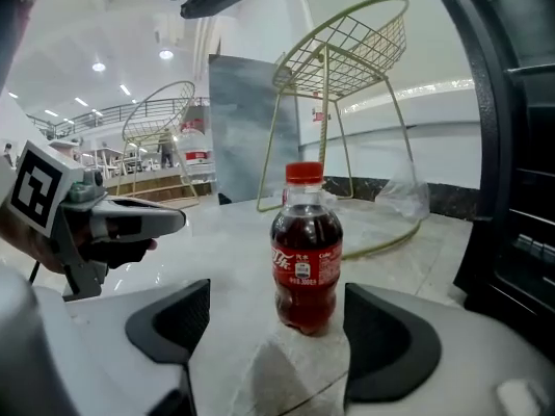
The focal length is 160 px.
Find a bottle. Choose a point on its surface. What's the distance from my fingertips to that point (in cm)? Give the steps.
Where the fingertips would meet: pixel (261, 279), depth ≈ 10.7 cm
Bottle: pixel (306, 231), depth ≈ 10.7 cm
Ahead = object depth - fingertip depth = 10.7 - 10.7 = 0.0 cm
Right of the fingertips ≈ 3.1 cm
Down from the fingertips ≈ -3.5 cm
Straight-line distance = √(ahead² + right² + down²) = √(0.0² + 3.1² + (-3.5)²) = 4.7 cm
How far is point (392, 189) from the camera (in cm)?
39.2
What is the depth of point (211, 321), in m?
0.152
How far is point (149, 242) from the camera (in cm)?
17.4
